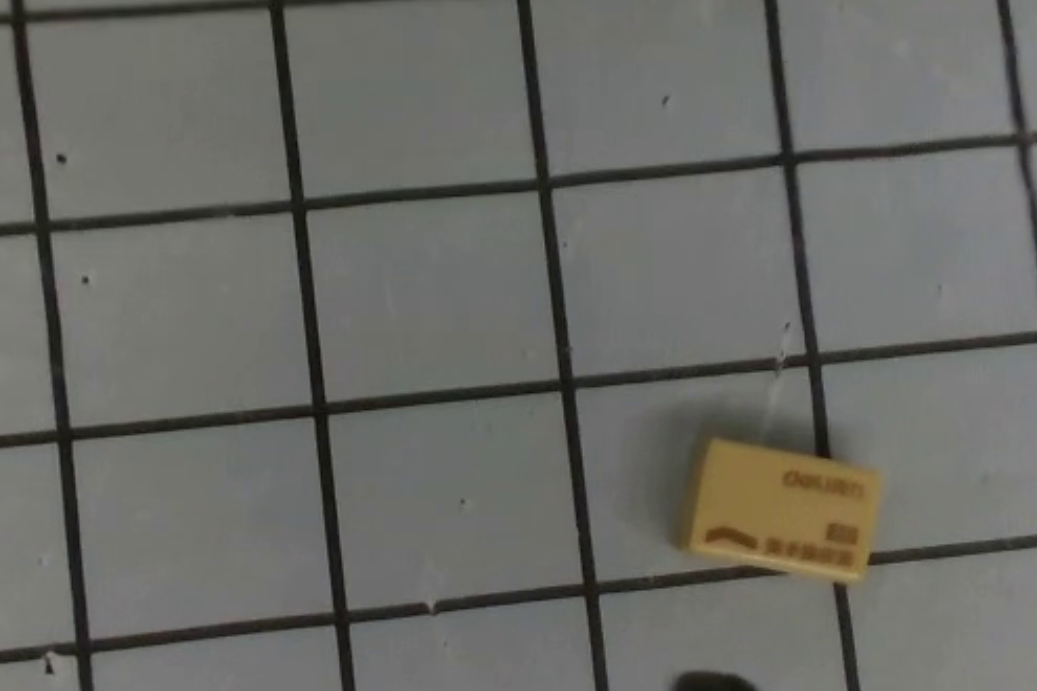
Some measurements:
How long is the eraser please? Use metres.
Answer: It measures roughly 0.034 meters.
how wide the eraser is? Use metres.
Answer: 0.022 meters wide.
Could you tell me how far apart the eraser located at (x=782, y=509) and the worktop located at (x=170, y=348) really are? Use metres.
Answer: I'd say 0.117 meters.
